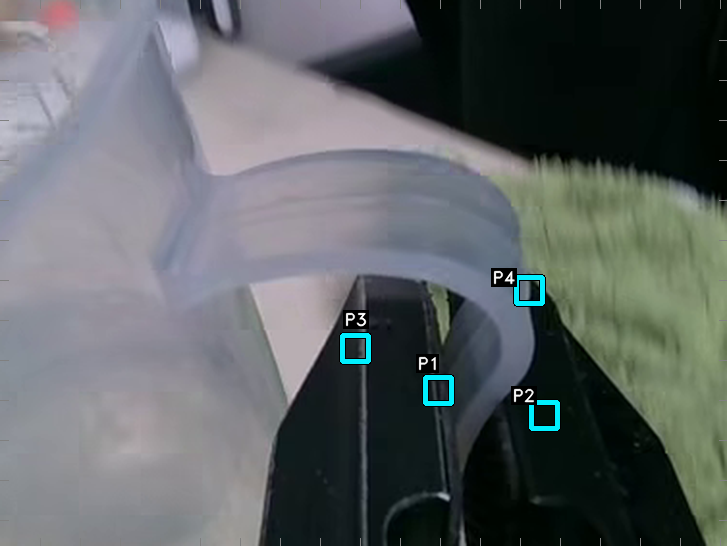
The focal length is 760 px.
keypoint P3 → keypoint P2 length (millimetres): 17
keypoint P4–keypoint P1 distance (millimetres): 16
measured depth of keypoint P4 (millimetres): 76
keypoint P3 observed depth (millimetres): 70
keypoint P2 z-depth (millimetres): 66
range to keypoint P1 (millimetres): 66
